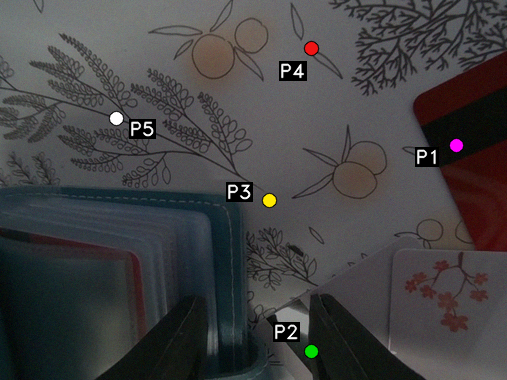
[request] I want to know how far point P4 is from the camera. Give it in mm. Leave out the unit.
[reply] 81
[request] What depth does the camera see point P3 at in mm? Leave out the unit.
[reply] 92
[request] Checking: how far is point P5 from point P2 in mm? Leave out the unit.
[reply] 88
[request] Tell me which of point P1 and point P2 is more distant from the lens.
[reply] point P2
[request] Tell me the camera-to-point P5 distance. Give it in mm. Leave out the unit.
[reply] 97
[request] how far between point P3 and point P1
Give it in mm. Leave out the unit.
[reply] 46
